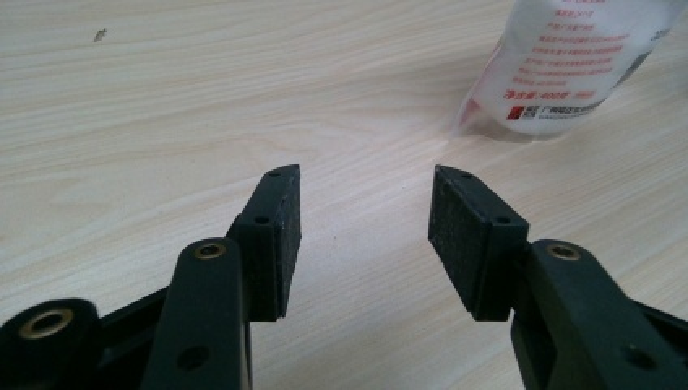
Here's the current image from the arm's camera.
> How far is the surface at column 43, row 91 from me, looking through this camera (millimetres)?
roughly 199 mm
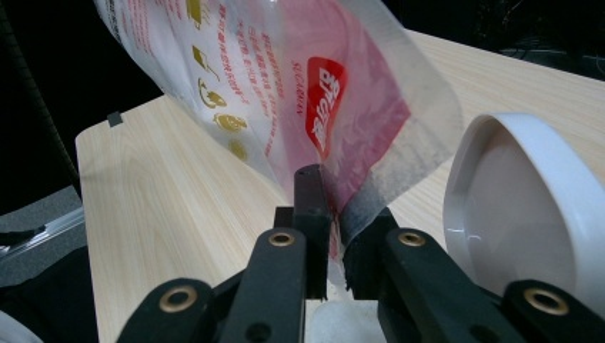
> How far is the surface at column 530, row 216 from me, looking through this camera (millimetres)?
roughly 96 mm
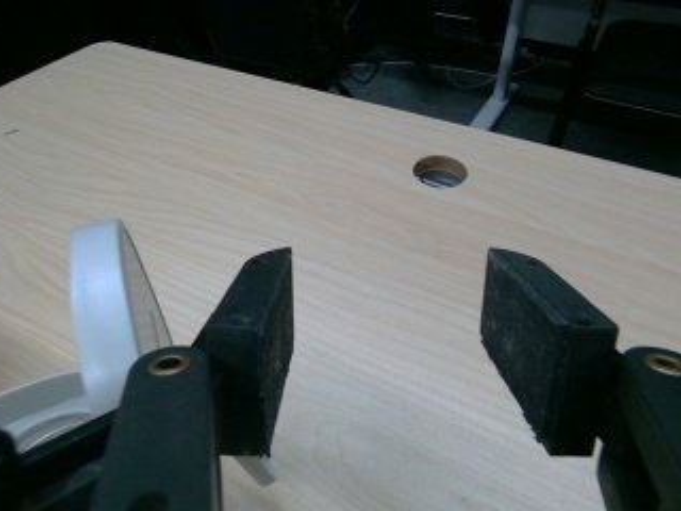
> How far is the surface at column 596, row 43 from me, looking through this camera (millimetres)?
roughly 1036 mm
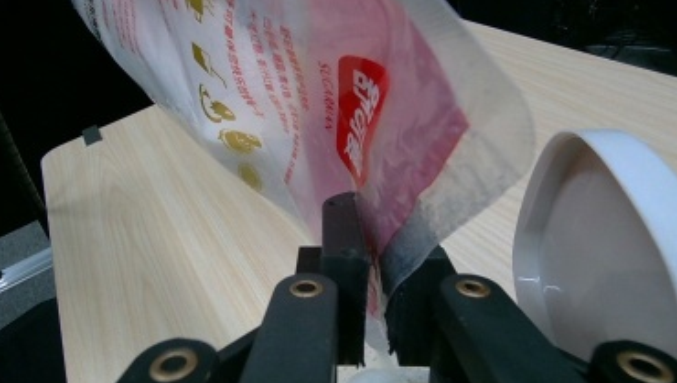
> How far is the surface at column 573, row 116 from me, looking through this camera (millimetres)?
roughly 390 mm
